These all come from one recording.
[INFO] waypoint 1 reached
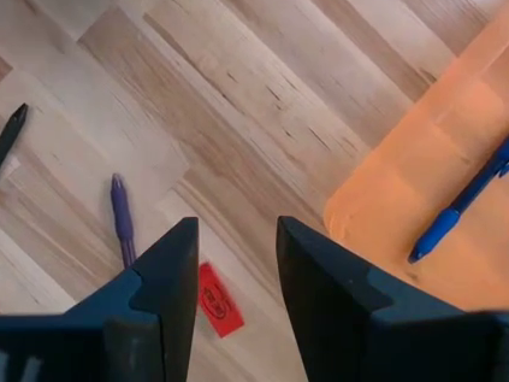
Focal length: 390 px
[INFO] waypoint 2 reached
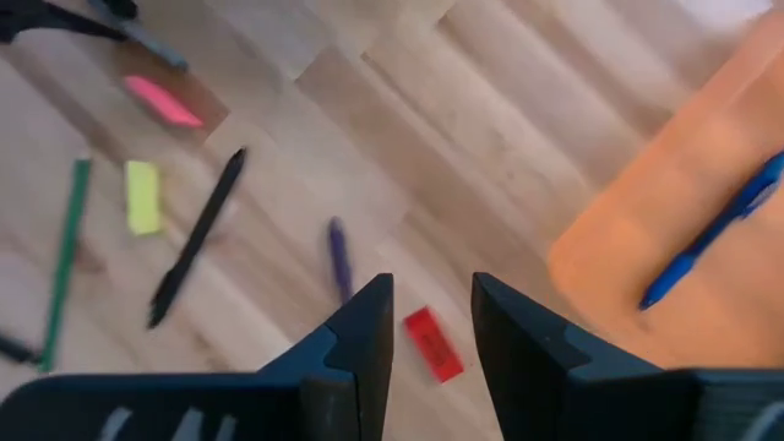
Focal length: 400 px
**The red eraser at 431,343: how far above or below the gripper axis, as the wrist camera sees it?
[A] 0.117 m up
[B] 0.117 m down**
[B] 0.117 m down

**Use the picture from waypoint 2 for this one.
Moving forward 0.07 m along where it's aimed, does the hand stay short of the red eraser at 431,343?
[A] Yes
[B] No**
[A] Yes

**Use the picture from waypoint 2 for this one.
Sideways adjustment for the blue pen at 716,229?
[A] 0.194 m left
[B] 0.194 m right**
[B] 0.194 m right

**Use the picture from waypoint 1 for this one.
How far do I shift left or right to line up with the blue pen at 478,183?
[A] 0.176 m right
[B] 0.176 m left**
[A] 0.176 m right

